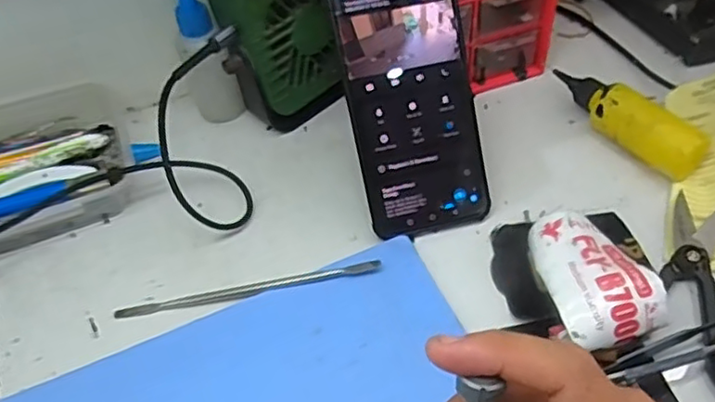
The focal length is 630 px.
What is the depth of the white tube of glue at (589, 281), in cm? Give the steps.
Endpoints: (558, 211), (630, 339)
Physical span ≈ 8.4 cm
Span in pixels = sqrt((630 - 558)^2 + (339 - 211)^2) = 147 px
Depth = focal length * physical span / span in pixels = 630 * 8.4 / 147 = 36.0 cm
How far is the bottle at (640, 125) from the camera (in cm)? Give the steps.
Endpoints: (552, 72), (701, 163)
Physical span ≈ 12.4 cm
Span in pixels = sqrt((701 - 552)^2 + (163 - 72)^2) = 175 px
Depth = focal length * physical span / span in pixels = 630 * 12.4 / 175 = 44.6 cm
